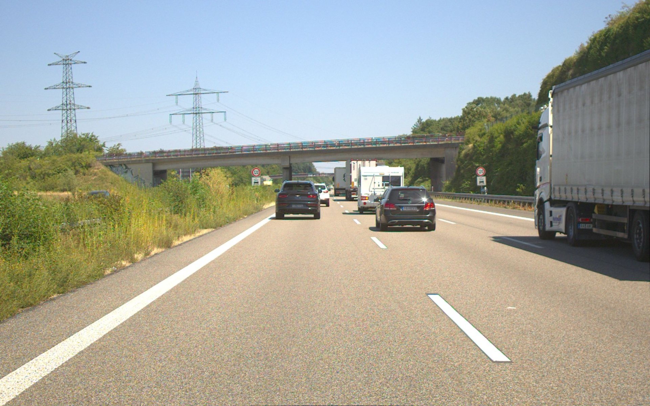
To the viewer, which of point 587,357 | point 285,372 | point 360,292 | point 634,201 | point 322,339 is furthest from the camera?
point 634,201

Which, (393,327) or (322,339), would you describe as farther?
(393,327)

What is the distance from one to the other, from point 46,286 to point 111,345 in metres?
4.34

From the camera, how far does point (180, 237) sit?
28.4 metres

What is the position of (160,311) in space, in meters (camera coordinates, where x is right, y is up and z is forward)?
(-1.91, -1.32, 13.66)

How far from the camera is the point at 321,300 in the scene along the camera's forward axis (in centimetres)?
1500

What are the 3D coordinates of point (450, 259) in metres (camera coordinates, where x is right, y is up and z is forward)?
(2.57, -1.22, 23.44)

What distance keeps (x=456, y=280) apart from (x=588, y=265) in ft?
14.3

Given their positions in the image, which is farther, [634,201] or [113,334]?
[634,201]

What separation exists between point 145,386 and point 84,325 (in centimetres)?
385

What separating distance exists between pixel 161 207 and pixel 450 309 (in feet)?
65.8

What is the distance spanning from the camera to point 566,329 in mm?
12123

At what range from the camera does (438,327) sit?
12.2 meters

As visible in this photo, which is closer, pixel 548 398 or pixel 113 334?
pixel 548 398

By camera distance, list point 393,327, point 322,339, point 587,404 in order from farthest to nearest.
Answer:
point 393,327 → point 322,339 → point 587,404

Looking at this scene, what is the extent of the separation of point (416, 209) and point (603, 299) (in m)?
20.9

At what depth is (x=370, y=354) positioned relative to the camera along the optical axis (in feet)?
33.9

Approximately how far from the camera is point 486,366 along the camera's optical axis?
31.9 ft

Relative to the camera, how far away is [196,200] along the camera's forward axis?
136 feet

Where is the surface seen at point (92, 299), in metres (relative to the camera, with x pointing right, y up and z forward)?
(-2.99, -1.30, 15.06)

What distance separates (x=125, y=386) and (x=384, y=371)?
2.12m

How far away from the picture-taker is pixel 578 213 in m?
28.8

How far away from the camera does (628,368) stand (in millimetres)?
9588
